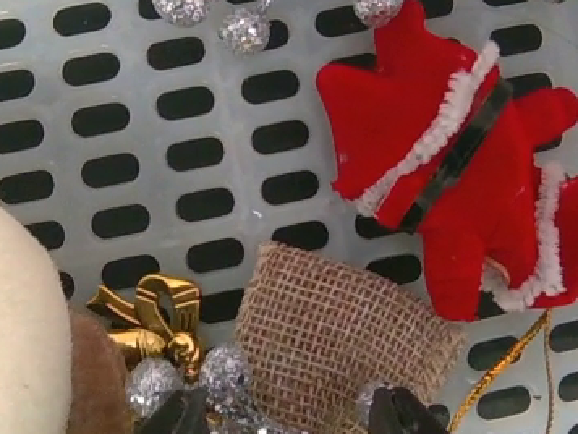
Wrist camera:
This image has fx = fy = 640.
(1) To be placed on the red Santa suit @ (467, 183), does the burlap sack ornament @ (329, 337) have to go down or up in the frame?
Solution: up
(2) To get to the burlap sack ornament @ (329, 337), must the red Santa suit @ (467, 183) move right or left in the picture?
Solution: left
